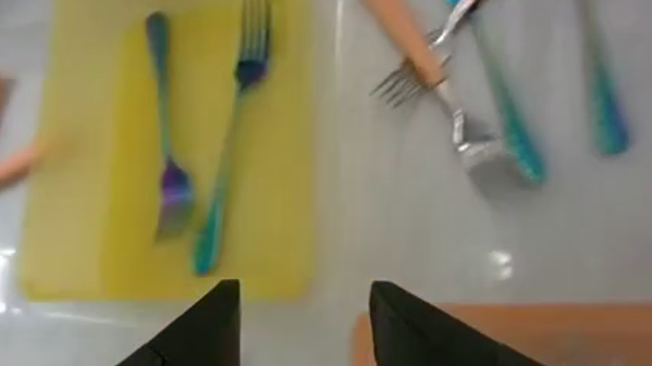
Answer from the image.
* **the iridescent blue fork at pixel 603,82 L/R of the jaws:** right
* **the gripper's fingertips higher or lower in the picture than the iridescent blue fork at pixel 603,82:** lower
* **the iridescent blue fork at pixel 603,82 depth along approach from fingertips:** 19.8 centimeters
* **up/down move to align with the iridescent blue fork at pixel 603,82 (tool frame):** 2.9 centimeters up
